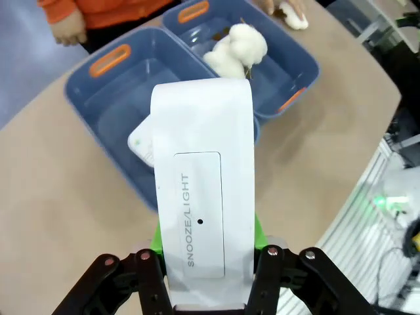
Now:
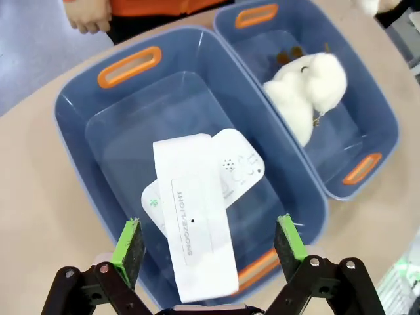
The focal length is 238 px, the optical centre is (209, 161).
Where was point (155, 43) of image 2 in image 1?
[125, 42]
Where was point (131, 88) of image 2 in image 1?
[112, 76]
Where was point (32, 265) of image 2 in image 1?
[52, 220]
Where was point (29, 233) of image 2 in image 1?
[48, 194]
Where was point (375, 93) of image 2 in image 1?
[293, 45]
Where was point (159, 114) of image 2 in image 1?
[134, 90]
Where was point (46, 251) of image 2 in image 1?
[63, 205]
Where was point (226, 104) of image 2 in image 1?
[179, 75]
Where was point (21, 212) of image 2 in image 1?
[40, 181]
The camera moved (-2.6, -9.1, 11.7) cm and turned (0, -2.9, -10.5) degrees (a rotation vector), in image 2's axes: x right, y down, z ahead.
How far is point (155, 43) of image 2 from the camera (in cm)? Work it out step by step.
Same point in image 1: (125, 42)
Lens distortion: too large to triangulate
Depth by eye ≈ 24.9 cm
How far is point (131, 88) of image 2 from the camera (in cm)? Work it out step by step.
Same point in image 1: (112, 76)
Lens distortion: too large to triangulate
Depth by eye ≈ 29.1 cm
